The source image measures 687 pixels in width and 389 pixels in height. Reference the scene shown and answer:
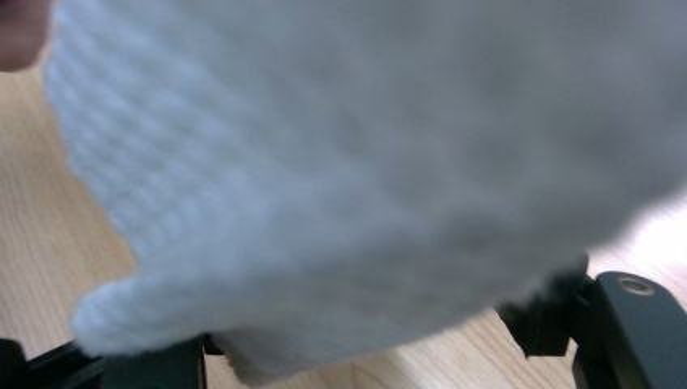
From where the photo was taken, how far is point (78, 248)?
161mm

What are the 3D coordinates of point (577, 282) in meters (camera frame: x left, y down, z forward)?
(-0.046, 0.017, 0.068)

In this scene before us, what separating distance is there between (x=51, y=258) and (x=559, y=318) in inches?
7.70

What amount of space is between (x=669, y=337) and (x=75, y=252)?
0.662 ft

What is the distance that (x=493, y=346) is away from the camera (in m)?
0.147

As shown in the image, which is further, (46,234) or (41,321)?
(46,234)

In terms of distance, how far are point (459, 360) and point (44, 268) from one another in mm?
183

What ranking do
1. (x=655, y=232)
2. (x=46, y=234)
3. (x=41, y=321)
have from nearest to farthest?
(x=41, y=321) → (x=46, y=234) → (x=655, y=232)

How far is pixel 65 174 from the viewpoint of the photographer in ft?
0.616

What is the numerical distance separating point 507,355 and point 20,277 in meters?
0.210

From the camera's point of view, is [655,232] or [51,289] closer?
[51,289]

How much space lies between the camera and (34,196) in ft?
0.581

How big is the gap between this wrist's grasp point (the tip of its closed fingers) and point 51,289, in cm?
14.2

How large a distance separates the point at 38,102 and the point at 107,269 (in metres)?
0.143

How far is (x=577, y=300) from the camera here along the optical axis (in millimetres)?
67

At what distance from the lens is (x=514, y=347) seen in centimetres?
14.7

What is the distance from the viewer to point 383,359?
0.141 meters

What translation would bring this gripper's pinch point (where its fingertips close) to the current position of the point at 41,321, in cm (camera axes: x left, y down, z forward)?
(13.0, 4.5, 2.8)

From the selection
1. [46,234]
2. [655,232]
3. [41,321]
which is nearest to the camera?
[41,321]

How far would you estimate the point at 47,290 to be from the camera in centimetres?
14.8

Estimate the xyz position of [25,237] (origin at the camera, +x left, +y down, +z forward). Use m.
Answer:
(0.148, 0.020, 0.163)

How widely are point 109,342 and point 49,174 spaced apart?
176mm

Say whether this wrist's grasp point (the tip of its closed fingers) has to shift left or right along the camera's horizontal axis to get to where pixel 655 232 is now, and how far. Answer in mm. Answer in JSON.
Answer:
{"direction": "right", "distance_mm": 163}

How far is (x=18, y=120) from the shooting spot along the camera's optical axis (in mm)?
211

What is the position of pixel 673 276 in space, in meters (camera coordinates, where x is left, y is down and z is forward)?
(-0.166, 0.041, 0.175)
